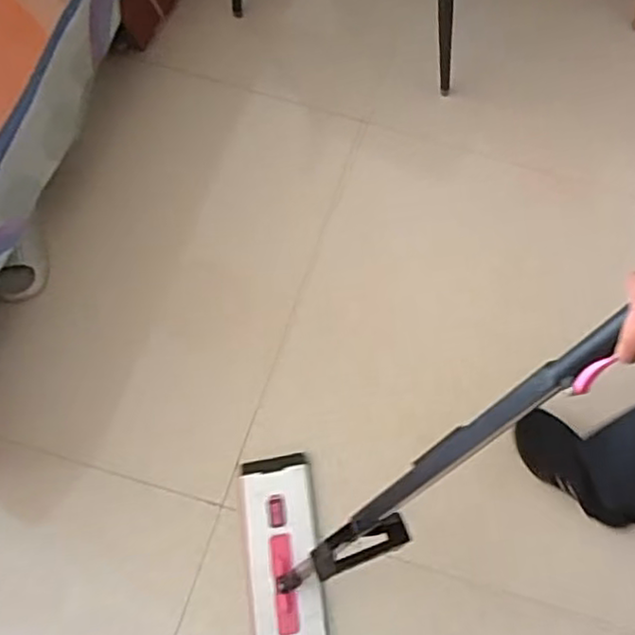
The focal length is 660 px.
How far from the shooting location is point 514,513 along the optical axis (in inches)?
45.90

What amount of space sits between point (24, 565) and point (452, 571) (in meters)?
0.900

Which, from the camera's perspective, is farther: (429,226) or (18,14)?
(429,226)

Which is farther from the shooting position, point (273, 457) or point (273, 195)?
point (273, 195)

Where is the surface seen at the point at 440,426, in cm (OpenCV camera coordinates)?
(24.7, 20.6, 126.9)

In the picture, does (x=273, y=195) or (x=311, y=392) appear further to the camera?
(x=273, y=195)

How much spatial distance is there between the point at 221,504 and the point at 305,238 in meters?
0.568

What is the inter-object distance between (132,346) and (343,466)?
54.4cm

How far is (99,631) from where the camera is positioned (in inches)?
55.96

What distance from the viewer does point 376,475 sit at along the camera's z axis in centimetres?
125.4

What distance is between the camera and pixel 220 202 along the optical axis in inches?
62.29

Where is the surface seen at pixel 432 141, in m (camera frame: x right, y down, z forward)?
(0.256, -0.384, 1.375)

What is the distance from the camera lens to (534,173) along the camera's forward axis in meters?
1.350

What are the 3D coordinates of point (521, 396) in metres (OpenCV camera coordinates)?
(0.234, 0.089, 0.722)

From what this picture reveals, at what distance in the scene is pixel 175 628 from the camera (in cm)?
128.4

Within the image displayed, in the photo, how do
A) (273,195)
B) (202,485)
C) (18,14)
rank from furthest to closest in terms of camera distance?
(273,195) > (202,485) > (18,14)

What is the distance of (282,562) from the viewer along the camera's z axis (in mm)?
1225

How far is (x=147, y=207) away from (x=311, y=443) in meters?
0.670

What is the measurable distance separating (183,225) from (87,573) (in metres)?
0.732

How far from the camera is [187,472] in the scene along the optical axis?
134.9 cm

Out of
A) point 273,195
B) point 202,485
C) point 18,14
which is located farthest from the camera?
point 273,195

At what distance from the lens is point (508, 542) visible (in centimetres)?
115.9

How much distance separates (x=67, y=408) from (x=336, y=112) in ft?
2.600
